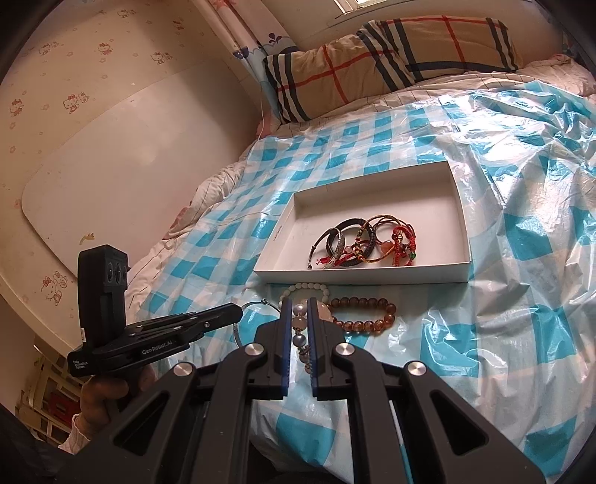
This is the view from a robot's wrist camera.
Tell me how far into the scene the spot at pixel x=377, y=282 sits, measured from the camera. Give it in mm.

248 millimetres

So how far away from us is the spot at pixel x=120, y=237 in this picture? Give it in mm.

656 millimetres

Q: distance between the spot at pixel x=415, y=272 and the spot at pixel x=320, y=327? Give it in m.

0.160 metres

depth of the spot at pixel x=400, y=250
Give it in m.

0.253 metres

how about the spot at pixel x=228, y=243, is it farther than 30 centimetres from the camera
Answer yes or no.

yes

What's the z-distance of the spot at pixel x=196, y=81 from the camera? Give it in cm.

87.5 centimetres

